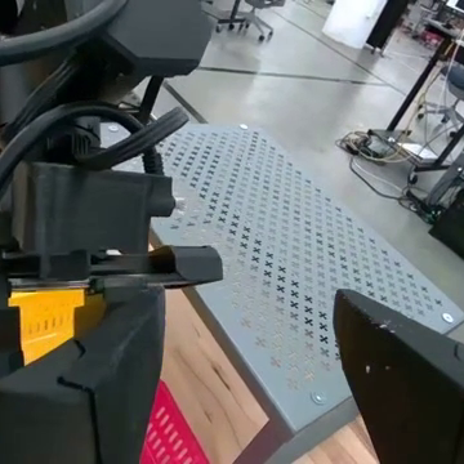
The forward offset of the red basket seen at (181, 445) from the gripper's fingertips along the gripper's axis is 14.3 centimeters.
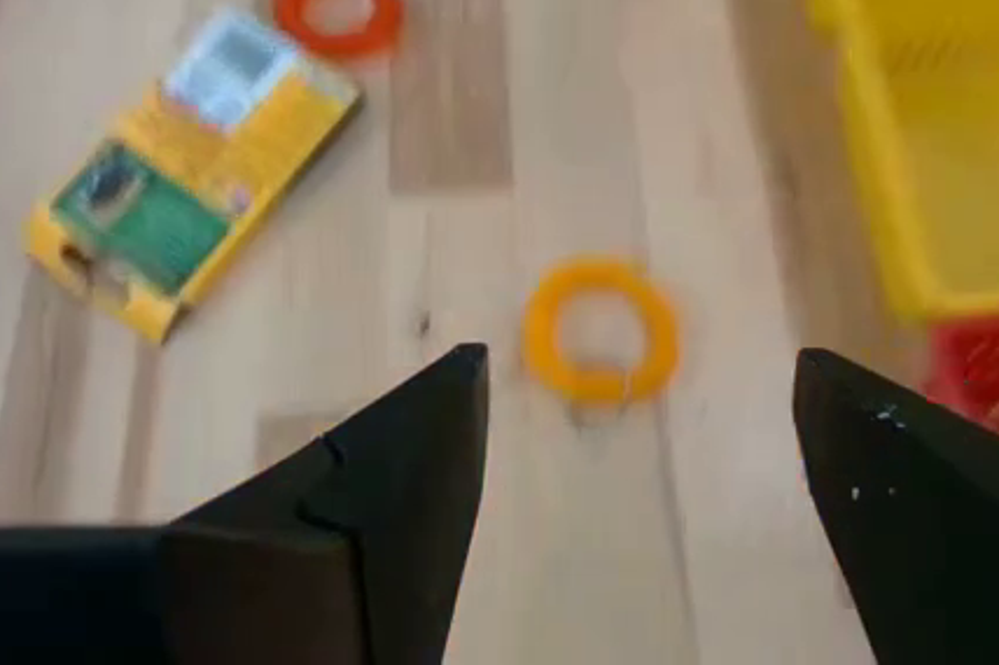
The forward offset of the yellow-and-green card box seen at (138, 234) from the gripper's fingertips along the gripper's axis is 15.0 centimeters.
